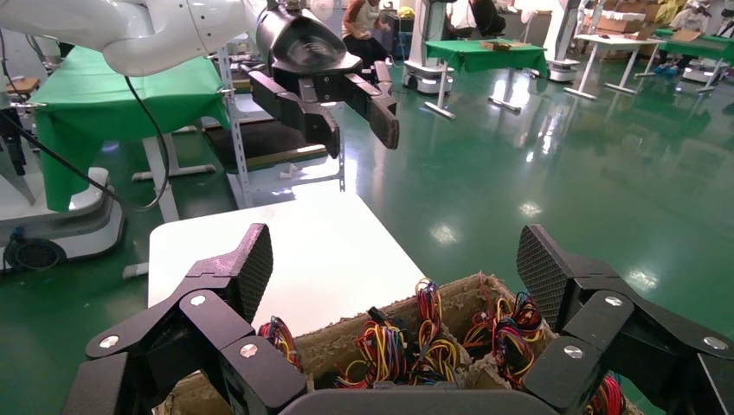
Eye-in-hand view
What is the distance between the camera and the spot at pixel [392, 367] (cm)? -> 37.8 centimetres
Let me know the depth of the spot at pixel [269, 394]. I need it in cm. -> 6.8 centimetres
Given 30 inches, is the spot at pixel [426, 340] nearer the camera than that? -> yep
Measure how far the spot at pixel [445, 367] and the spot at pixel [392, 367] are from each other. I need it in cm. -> 5.5 centimetres
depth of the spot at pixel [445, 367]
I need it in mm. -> 385 millimetres
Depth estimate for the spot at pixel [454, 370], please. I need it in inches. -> 15.3 inches
